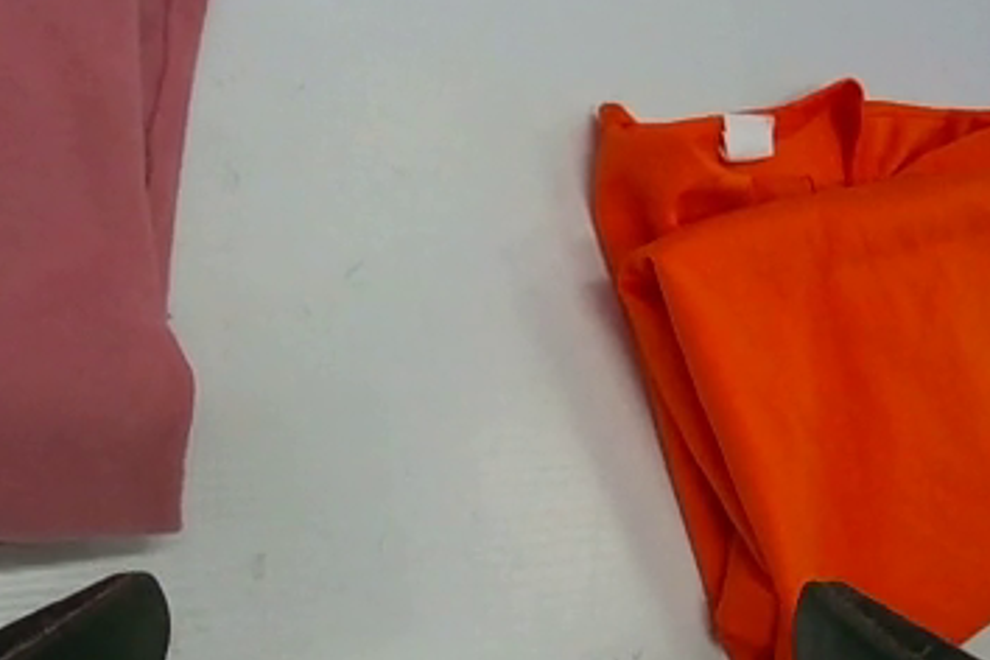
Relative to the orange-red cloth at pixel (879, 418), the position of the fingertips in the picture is lower.
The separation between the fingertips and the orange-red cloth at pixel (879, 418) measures 27.9 centimetres.
